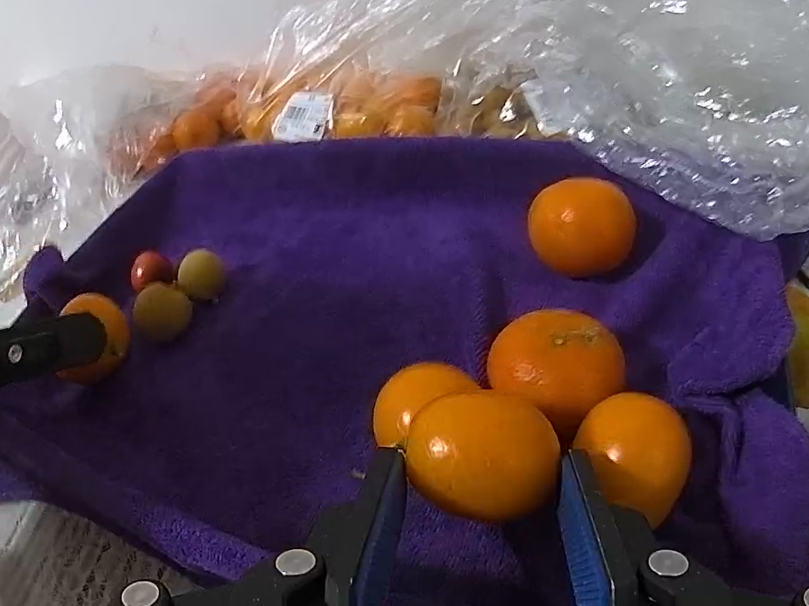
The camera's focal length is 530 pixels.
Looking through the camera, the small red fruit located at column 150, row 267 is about 23 cm away.
